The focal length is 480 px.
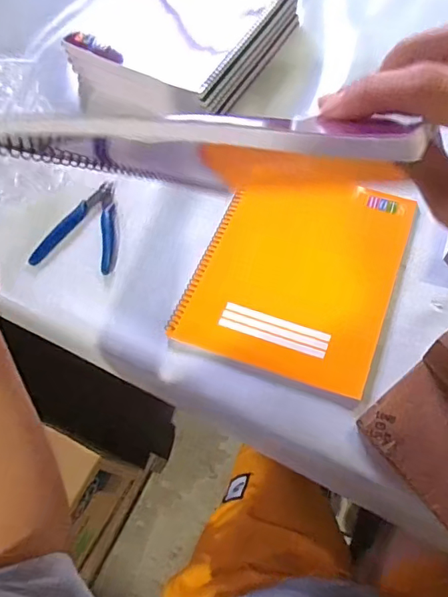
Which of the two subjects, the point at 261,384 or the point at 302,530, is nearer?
the point at 261,384

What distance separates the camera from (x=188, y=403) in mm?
482

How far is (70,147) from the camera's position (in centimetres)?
55.2

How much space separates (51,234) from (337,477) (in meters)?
0.390

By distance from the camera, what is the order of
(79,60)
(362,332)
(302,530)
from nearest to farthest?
(362,332)
(302,530)
(79,60)

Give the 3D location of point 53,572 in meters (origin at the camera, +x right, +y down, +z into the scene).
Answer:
(-0.100, 0.169, 0.322)

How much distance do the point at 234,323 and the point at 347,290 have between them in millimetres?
122

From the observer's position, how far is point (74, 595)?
1.043 feet

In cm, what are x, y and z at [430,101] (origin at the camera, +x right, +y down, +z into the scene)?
(7.5, -7.1, 16.1)

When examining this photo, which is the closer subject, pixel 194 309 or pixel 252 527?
pixel 194 309

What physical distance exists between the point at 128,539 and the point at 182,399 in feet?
2.628

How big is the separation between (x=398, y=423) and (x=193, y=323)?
8.57 inches

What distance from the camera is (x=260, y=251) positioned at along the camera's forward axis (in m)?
0.524

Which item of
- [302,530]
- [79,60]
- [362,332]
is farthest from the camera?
[79,60]

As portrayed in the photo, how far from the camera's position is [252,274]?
0.514m

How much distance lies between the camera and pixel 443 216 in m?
0.205

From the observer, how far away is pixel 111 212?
1.869ft

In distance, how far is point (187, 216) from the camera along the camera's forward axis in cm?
55.2

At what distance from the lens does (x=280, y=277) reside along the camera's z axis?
0.511 m

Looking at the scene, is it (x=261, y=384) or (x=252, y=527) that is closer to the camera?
(x=261, y=384)

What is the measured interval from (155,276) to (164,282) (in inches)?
0.54

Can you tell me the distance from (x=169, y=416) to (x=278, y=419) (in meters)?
0.802

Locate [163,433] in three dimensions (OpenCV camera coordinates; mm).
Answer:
(-131, 327, 1215)
